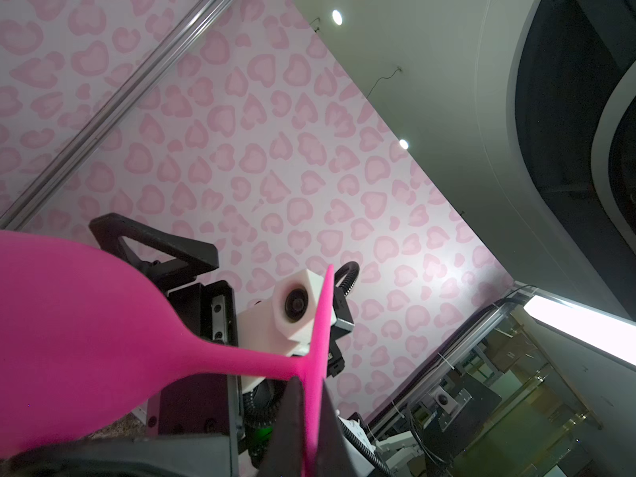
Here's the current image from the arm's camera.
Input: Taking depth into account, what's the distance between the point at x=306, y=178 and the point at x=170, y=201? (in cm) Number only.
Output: 35.4
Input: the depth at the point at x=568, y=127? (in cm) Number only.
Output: 192.2
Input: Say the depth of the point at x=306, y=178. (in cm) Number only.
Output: 70.3
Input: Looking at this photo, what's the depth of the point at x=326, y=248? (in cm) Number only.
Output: 73.1
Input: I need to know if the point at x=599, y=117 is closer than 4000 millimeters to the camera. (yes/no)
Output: yes
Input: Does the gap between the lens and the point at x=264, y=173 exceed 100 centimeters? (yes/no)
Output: no
